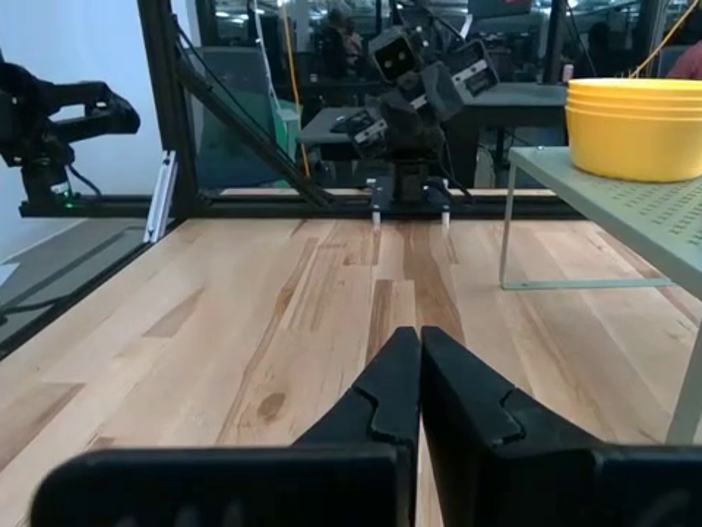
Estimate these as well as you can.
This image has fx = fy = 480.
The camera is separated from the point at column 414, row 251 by 62.9 centimetres.
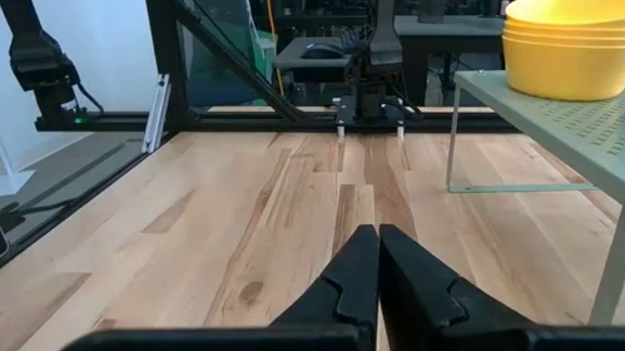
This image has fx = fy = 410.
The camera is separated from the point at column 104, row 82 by 306.2 centimetres.
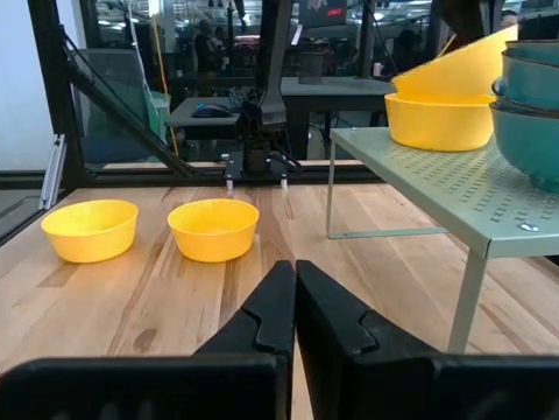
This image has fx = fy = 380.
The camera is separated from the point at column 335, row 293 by 8.1 centimetres.
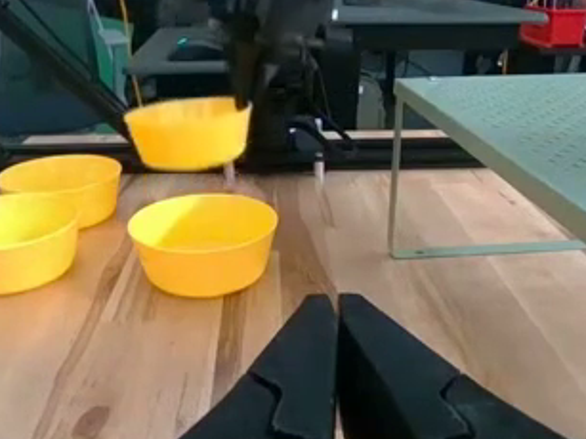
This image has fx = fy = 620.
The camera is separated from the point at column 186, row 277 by 46.1 centimetres.
